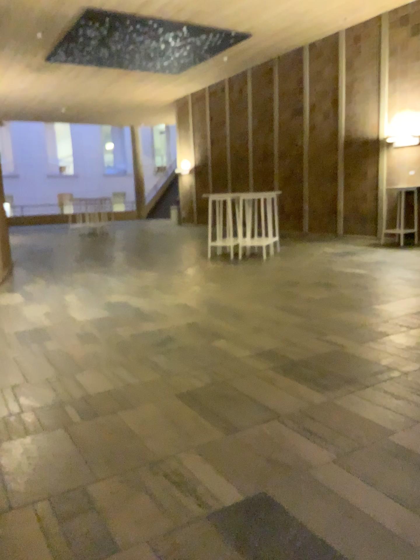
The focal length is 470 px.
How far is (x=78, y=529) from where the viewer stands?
1.73 meters

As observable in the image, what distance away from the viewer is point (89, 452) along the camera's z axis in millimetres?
2244

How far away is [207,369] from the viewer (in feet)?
10.7

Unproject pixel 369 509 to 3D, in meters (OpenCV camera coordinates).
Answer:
(0.60, 0.88, 1.76)

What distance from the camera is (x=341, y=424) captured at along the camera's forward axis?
95.7 inches

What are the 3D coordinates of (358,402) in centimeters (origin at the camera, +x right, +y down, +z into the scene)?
(85, 73, 267)

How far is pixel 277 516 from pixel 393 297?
357cm

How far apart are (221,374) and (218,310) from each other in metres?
1.63

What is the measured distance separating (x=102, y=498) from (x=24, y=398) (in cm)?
122

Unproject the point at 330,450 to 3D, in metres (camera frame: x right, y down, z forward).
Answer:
(0.56, 0.82, 2.19)

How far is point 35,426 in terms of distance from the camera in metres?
2.52

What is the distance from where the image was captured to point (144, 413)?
263 cm

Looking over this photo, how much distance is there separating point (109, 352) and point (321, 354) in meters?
1.63

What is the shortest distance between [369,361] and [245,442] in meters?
1.37

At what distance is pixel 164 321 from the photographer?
14.8ft

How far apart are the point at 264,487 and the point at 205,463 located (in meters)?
0.31

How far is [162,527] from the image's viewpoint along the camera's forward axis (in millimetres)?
1728

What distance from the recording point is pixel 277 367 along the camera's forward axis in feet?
10.6
